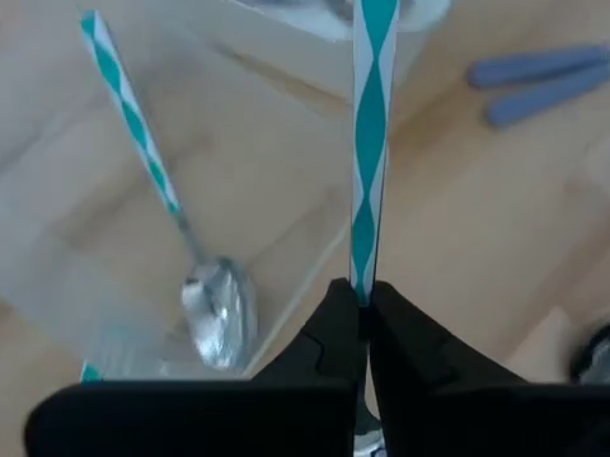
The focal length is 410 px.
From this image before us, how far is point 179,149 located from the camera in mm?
250

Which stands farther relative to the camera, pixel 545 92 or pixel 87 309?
pixel 545 92

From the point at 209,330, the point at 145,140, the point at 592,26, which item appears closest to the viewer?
the point at 209,330

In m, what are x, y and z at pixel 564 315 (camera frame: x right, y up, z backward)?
(0.151, -0.051, -0.229)

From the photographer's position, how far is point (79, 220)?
0.24 meters

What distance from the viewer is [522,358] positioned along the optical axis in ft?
0.73

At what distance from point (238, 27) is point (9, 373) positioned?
225mm

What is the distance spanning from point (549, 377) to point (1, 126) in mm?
349

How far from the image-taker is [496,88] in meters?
0.26

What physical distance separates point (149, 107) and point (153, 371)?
0.15 metres

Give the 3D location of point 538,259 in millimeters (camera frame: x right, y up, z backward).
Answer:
(139, -19, -236)

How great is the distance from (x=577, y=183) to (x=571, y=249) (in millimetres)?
43

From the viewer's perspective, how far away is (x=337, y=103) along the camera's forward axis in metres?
0.26

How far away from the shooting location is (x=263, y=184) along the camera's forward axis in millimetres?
245

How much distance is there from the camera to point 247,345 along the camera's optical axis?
225 mm

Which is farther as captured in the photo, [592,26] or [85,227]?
[592,26]

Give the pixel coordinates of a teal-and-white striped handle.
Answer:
(372, 114)

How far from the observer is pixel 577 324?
8.97 inches
